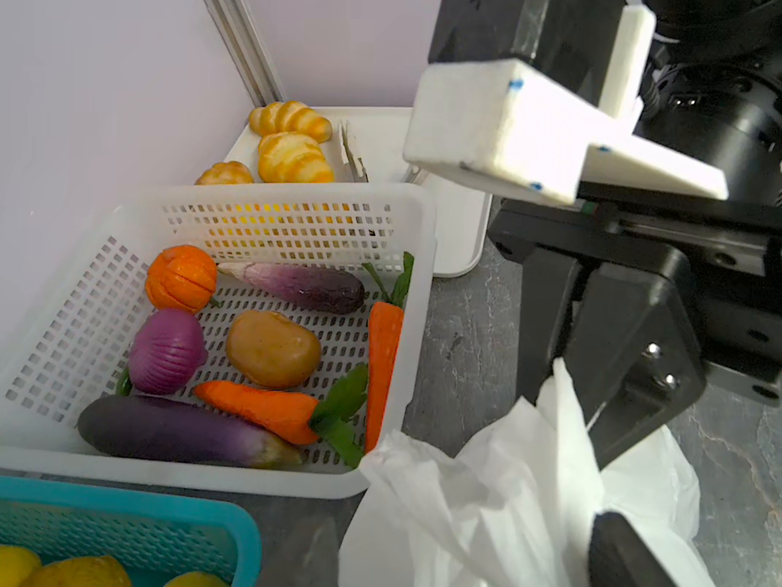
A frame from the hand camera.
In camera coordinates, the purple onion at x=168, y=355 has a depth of 440 millimeters.
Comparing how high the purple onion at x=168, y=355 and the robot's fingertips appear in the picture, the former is higher.
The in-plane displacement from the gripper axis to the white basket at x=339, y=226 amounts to 109 millimeters left and 104 millimeters down.
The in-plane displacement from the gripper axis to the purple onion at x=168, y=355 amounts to 250 millimeters left and 177 millimeters down.
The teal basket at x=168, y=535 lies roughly 328 millimeters from the fingertips.
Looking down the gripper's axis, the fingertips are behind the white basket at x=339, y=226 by 401 millimeters.
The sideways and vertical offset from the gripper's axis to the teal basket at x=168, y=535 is 189 millimeters left and 214 millimeters down.
